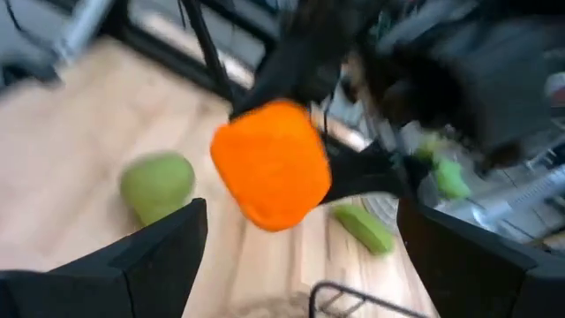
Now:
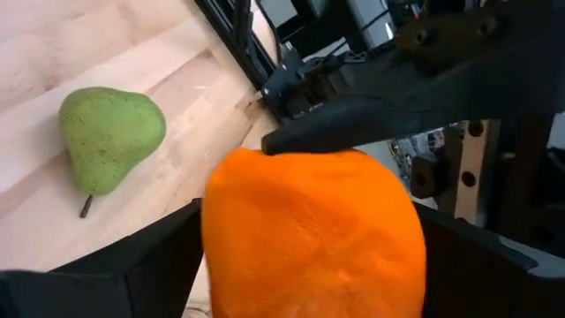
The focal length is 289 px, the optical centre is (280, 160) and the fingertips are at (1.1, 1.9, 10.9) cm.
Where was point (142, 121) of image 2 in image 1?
[175, 171]
